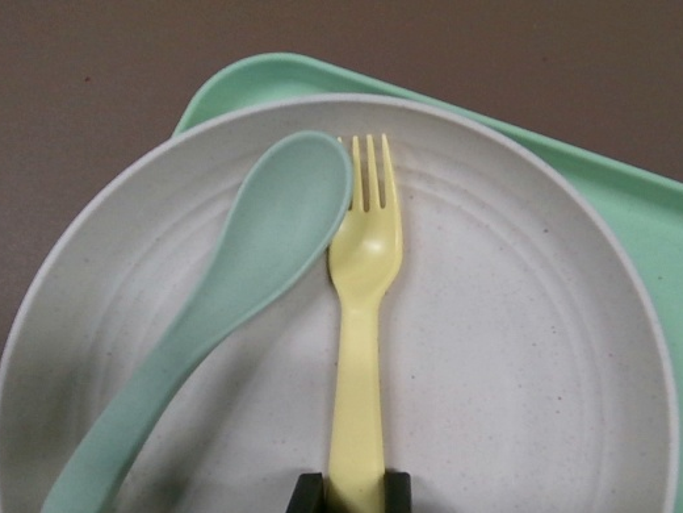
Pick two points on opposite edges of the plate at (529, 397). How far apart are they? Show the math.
True span ≈ 19.4 cm
Edges: (2, 358), (666, 350)
Span in the image = √((666 - 2)² + (358 - 350)²) = 664 px
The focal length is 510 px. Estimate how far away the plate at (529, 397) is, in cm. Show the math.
Depth = focal length · true span / span in the image = 510 · 19.4 / 664 = 14.9 cm
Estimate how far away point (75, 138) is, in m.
0.200
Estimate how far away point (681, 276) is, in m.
0.175
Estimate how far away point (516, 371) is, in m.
0.166
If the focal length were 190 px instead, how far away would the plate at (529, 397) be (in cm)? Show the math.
Depth = focal length · true span / span in the image = 190 · 19.4 / 664 = 5.6 cm
